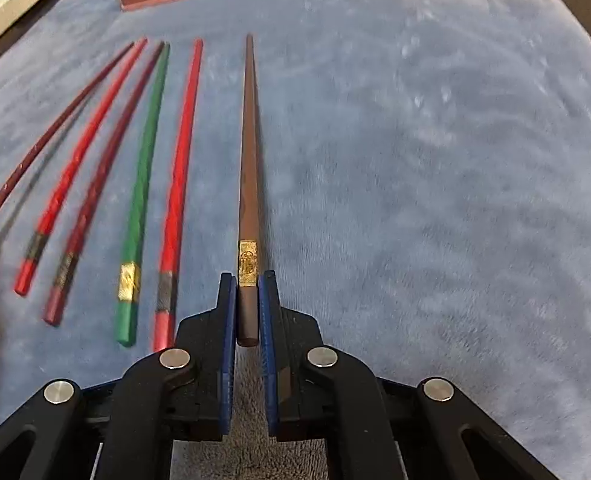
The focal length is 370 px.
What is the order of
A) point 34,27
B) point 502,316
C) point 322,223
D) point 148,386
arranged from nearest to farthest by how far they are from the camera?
point 148,386 < point 502,316 < point 322,223 < point 34,27

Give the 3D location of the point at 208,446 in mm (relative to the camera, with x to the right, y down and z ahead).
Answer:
(-30, 81, 126)

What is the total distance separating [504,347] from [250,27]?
10.98 inches

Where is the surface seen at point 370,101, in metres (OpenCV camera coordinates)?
(0.045, -0.079, 0.204)

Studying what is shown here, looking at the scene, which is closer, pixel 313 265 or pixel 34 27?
pixel 313 265

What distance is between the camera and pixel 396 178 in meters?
0.177

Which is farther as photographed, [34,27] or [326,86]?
[34,27]

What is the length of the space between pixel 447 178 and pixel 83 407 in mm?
173

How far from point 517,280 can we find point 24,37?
24.25 inches

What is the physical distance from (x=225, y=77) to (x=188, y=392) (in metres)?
0.217

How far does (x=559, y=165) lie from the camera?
6.54 inches

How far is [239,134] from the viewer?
0.204 m

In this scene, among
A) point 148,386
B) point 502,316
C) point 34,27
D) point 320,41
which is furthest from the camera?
point 34,27

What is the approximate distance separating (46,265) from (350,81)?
0.211m

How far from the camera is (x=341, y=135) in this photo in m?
0.195

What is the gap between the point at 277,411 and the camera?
6.8cm

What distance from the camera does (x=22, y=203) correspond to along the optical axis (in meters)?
0.202

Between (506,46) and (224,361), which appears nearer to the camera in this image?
(224,361)

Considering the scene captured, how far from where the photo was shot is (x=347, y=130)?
0.642ft

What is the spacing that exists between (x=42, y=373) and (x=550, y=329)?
0.233 m

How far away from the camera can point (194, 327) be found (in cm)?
9.1

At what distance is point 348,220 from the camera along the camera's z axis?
0.169 metres

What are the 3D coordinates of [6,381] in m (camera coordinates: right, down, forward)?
(-0.146, 0.081, 0.143)
